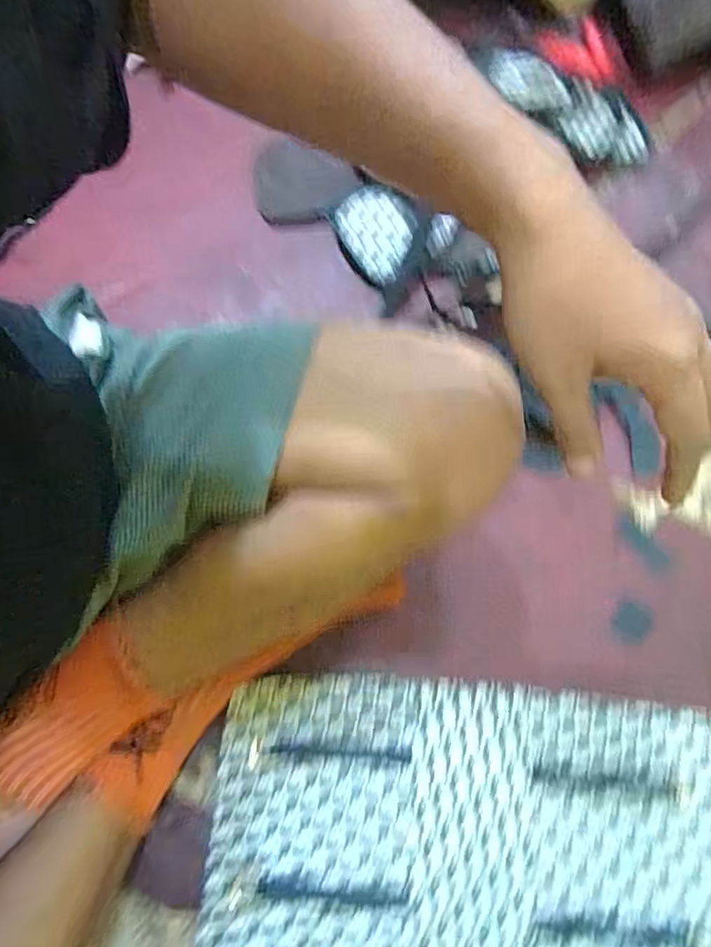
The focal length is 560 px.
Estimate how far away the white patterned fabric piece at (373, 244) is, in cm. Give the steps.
Edges: (404, 195), (360, 278)
Actual span ≈ 10.5 cm
Span in the image = sqrt((404 - 360)^2 + (278 - 195)^2) = 94 px
Distance = focal length * actual span / span in the image = 560 * 10.5 / 94 = 62.6 cm
